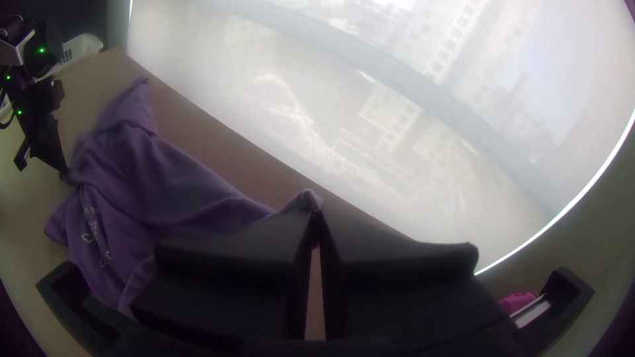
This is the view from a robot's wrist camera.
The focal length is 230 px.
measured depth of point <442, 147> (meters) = 0.47
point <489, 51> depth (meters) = 0.31
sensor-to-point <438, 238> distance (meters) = 0.60
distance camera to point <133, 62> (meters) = 0.45
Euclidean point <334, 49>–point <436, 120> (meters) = 0.27
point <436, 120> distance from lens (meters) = 0.44
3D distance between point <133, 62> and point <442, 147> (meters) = 0.85
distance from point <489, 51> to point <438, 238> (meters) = 0.54
